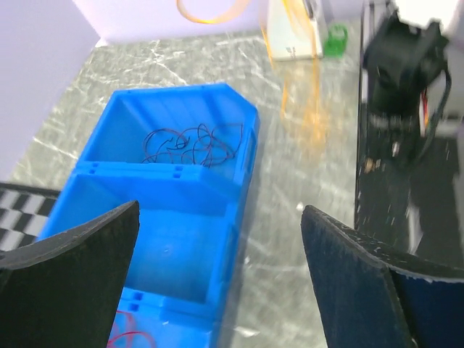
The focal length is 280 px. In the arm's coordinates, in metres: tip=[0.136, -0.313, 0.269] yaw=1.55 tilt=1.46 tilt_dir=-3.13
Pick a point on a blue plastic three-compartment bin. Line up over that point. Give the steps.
Blue plastic three-compartment bin: pixel (187, 177)
Going straight down, the gripper lands at: (280, 296)
Error right in the image ≈ -0.088 m
Error up in the image ≈ 0.119 m
Image right, in the arm's axes = (cos(yaw), sin(yaw)) = (cos(1.55), sin(1.55)) = (0.021, 1.000)
Image up, in the arm's axes = (-sin(yaw), cos(yaw)) = (-1.000, 0.021)
Move = error right × image right + error up × image up = -0.088 × (0.021, 1.000) + 0.119 × (-1.000, 0.021) = (-0.121, -0.086) m
New position = tip + move = (0.136, -0.313) + (-0.121, -0.086) = (0.015, -0.399) m
Distance to move = √((-0.121)² + (-0.086)²) = 0.148 m
Lined up to begin with (within 0.02 m)? 0.148 ≥ 0.02, so no
